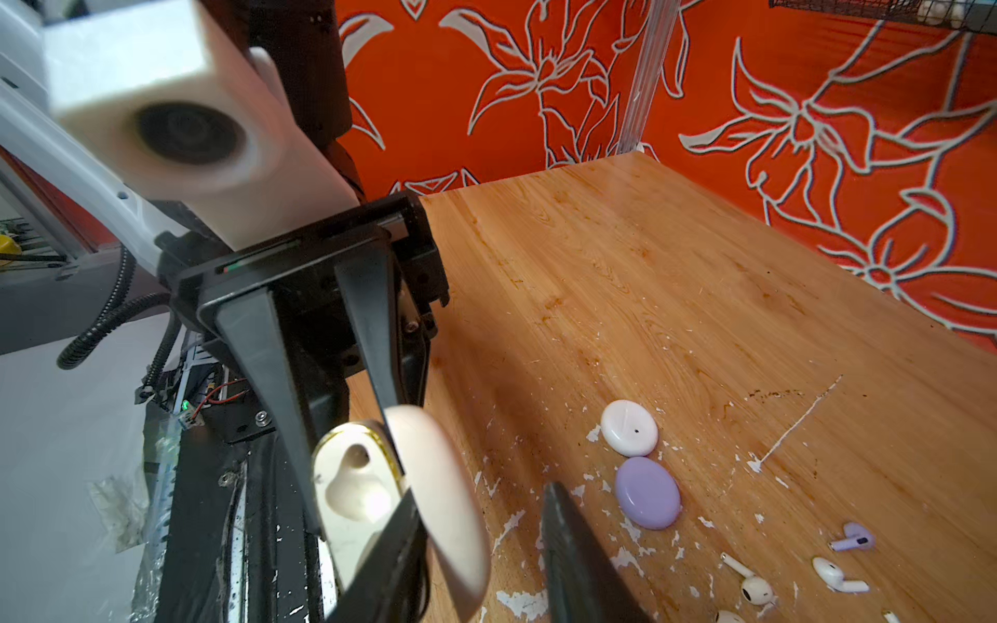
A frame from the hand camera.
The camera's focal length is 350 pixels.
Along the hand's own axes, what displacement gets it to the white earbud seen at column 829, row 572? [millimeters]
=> Right 247 millimeters, down 187 millimeters, forward 77 millimeters
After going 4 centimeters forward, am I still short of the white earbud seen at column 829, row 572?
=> Yes
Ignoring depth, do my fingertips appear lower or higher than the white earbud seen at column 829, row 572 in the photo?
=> Higher
